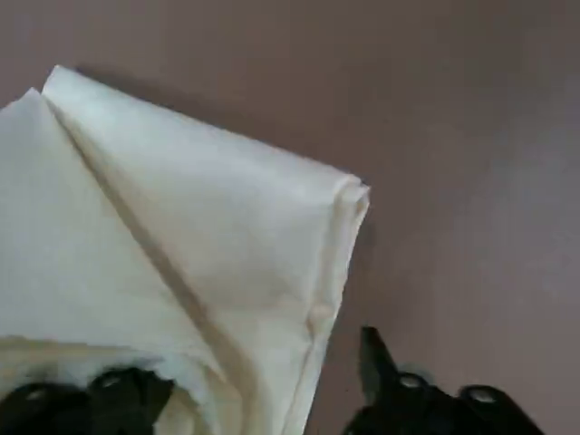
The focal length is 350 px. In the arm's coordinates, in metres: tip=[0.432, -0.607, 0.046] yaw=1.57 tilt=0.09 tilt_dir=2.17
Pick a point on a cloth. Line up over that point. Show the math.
Cloth: pixel (176, 246)
Where the gripper would land: (272, 336)
Gap right in the image: about -0.040 m
Gap up in the image: about 0.041 m
Image right, in the arm's axes = (cos(yaw), sin(yaw)) = (cos(1.57), sin(1.57)) = (0.001, 1.000)
Image up, in the arm's axes = (-sin(yaw), cos(yaw)) = (-1.000, 0.001)
Move = gap right * image right + gap up * image up = -0.040 * (0.001, 1.000) + 0.041 * (-1.000, 0.001) = (-0.041, -0.040) m
Target = tip + move = (0.432, -0.607) + (-0.041, -0.040) = (0.391, -0.647) m
Distance to move = sqrt((-0.041)^2 + (-0.040)^2) = 0.057 m
Lined up already (within 0.02 m)? 0.057 >= 0.02, so no
